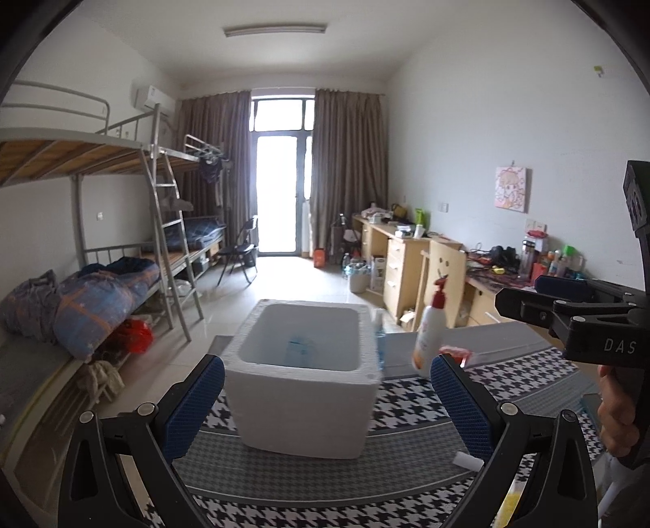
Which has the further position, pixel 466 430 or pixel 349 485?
pixel 349 485

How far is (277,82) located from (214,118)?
111.4cm

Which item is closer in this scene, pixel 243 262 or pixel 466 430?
pixel 466 430

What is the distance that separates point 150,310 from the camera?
1874 mm

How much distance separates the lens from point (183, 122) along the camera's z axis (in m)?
2.862

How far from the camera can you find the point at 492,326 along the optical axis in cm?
61.9

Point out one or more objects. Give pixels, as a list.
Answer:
- red-and-clear packet (456, 355)

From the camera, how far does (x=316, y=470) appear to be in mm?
263

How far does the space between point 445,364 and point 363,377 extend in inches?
5.84

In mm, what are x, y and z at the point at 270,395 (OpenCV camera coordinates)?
(-59, 118, 237)

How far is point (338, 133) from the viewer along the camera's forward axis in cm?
325.7

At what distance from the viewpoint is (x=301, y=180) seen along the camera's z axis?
3.614 meters

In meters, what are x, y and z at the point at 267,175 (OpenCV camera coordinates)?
(-0.912, -1.647, 3.517)

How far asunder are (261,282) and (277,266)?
0.613 metres

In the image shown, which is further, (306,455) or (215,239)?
(215,239)

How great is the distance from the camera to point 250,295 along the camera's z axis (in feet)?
8.367

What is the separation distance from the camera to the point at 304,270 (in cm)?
336.0

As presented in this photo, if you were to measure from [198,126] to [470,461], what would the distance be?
171.74 inches
